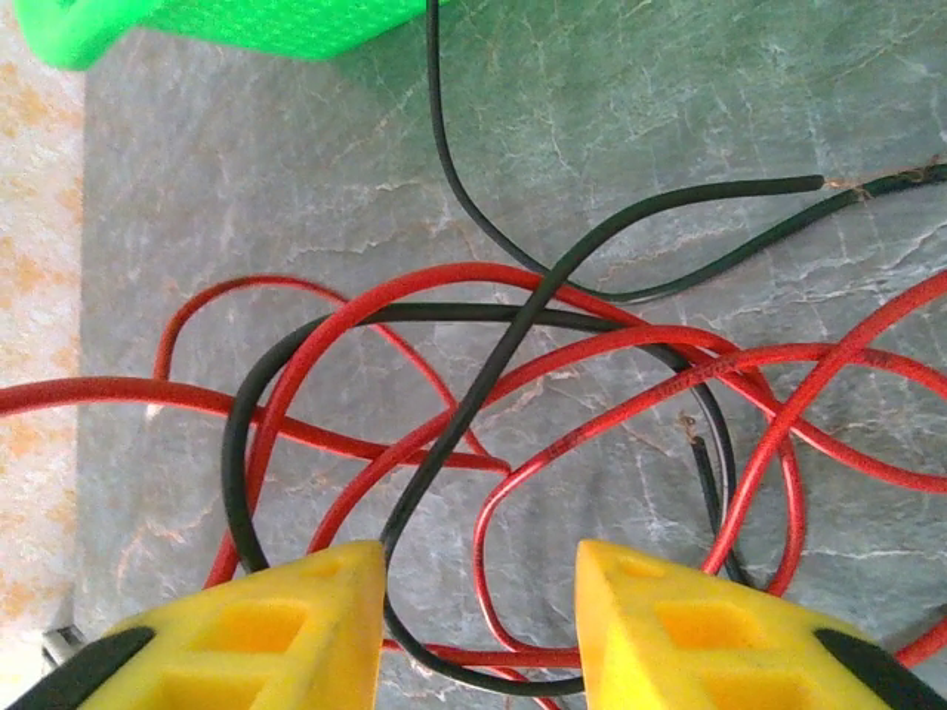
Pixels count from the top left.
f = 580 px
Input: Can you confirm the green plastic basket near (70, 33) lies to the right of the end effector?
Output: nope
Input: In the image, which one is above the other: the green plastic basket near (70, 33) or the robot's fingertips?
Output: the green plastic basket near (70, 33)
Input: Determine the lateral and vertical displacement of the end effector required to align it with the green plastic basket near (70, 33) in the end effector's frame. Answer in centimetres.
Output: left 11.6cm; up 8.2cm
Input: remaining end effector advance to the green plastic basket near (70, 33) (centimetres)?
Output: approx. 11.7cm
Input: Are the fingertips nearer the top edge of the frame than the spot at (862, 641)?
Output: yep
